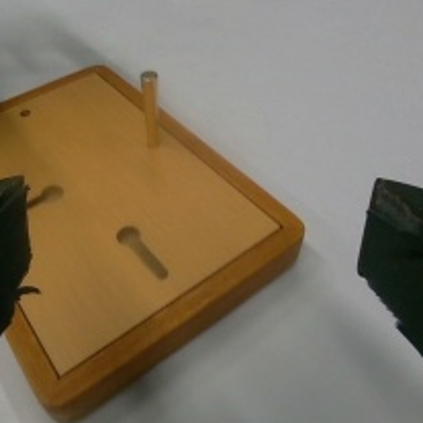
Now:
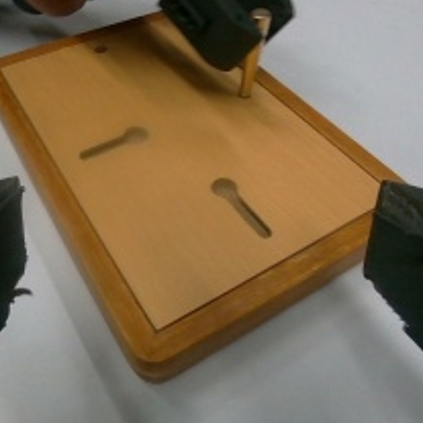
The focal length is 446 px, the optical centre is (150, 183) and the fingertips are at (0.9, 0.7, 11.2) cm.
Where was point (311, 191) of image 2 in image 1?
[207, 230]
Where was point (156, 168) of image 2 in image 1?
[68, 223]
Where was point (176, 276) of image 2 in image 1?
[80, 324]
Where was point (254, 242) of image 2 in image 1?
[152, 284]
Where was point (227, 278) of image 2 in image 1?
[126, 321]
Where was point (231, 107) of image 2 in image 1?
[139, 158]
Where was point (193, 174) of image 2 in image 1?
[101, 225]
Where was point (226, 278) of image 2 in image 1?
[124, 321]
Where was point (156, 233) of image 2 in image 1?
[64, 285]
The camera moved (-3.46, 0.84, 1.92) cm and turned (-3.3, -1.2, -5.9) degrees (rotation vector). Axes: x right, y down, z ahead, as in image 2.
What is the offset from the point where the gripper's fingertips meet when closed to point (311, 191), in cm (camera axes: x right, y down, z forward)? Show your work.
Same point in image 1: (207, 230)
Lens distortion: small
Corrected for the turn = (207, 230) rotated by (3.3, 1.2, 5.9) degrees = (212, 210)
Shift in x = 212 - 311 = -99 px
Pixels from centre = 212 - 150 = 62 px
Depth = (focal length * move right - pixels from centre * move ahead) / shift = (446 * (-3.46) - 62 * 1.92) / (-99) = (-1543.16 - 119.04) / (-99) = -1662.2 / (-99) = 16.8 cm
Right of the camera = (x - centre x) * depth / focal length = (311 - 150) * 16.8 / 446 = 6.1 cm
Down from the camera = (y - centre y) * depth / focal length = (191 - 183) * 16.8 / 446 = 0.3 cm
From the fingertips = (right, down, depth) - fingertips = (6.1, 0.3, 16.8) - (0.9, 0.7, 11.2) = (5.2, -0.4, 5.6) cm
Is that point where the fingertips would close? no
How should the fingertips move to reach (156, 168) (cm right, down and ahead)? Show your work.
Same point in image 1: (68, 223)
Lens distortion: small
Corrected for the turn = (68, 223) rotated by (3.3, 1.2, 5.9) degrees = (76, 189)
Shift in x = 76 - 156 = -80 px
Pixels from centre = 76 - 150 = -74 px
Depth = (focal length * move right - pixels from centre * move ahead) / shift = (446 * (-3.46) - (-74) * 1.92) / (-80) = (-1543.16 - (-142.08)) / (-80) = -1401.08 / (-80) = 17.5 cm
Right of the camera = (x - centre x) * depth / focal length = (156 - 150) * 17.5 / 446 = 0.2 cm
Down from the camera = (y - centre y) * depth / focal length = (168 - 183) * 17.5 / 446 = -0.6 cm
From the fingertips = (right, down, depth) - fingertips = (0.2, -0.6, 17.5) - (0.9, 0.7, 11.2) = (-0.7, -1.3, 6.3) cm
Is that point where the fingertips would close? no
